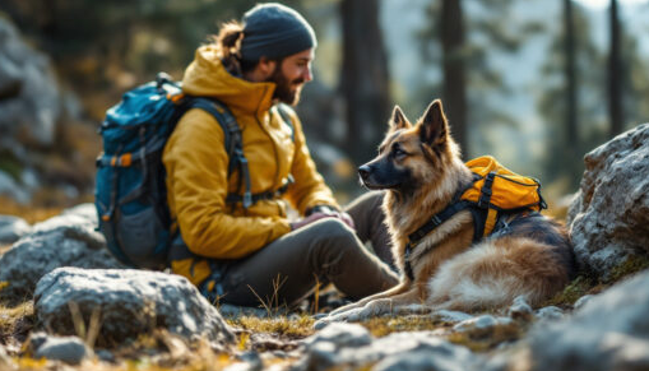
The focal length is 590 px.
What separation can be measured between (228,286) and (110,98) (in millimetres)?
12214

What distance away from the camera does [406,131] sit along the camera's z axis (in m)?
4.84

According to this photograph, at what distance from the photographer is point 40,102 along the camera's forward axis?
41.6ft

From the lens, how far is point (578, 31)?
26.3 meters

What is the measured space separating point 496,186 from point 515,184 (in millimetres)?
147

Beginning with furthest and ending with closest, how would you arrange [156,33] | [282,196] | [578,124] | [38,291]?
[578,124] > [156,33] > [282,196] > [38,291]

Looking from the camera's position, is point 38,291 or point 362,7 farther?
point 362,7

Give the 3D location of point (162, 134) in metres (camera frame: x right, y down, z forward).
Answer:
(-1.34, -0.42, 4.90)

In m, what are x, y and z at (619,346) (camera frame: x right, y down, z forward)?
(0.79, 0.43, 1.57)

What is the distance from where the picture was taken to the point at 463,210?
4498 mm

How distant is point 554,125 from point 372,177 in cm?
2638

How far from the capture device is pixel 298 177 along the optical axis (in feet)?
20.0

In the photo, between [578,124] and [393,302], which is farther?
[578,124]

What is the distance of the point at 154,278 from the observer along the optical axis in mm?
3394

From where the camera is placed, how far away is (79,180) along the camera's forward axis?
1235 centimetres

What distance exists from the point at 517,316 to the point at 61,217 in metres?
5.02

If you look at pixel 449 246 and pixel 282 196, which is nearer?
pixel 449 246

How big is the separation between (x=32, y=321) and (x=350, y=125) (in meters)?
12.8

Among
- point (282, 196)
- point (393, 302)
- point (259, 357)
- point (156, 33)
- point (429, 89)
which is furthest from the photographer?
point (429, 89)

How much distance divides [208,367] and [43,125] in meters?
11.5

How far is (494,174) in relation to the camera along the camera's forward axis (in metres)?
4.51

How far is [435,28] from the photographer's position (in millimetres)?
24271

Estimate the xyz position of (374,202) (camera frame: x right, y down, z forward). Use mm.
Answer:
(505, 168, 5969)
